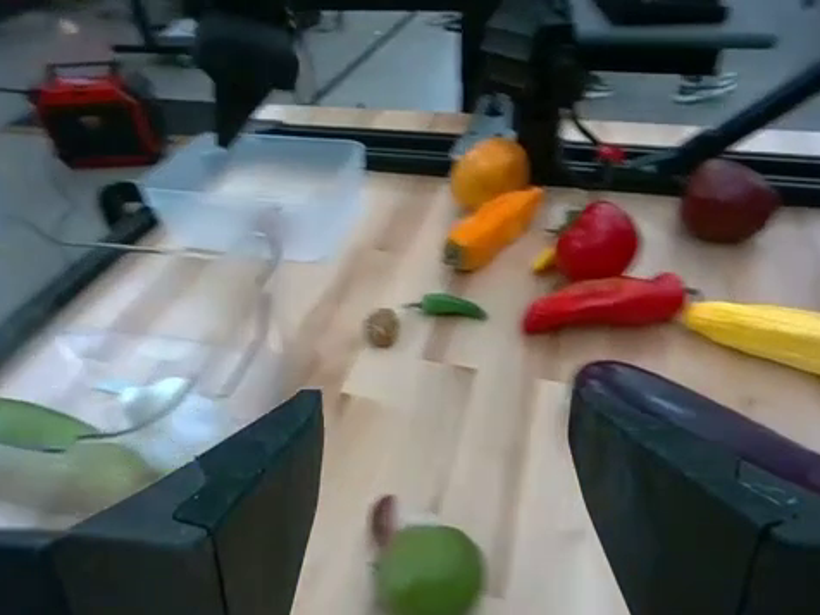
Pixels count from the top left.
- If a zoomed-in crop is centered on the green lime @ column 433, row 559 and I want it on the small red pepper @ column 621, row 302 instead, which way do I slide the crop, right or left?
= right
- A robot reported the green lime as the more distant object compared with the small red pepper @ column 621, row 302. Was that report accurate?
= no
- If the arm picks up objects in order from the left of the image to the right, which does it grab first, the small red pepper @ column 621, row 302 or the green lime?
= the green lime
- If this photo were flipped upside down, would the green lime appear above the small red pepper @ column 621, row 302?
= yes
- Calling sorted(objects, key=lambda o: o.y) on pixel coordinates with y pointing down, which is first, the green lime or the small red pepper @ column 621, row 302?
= the small red pepper
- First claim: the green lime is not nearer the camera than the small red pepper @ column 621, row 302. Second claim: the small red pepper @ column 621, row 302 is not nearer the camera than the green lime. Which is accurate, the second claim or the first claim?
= the second claim
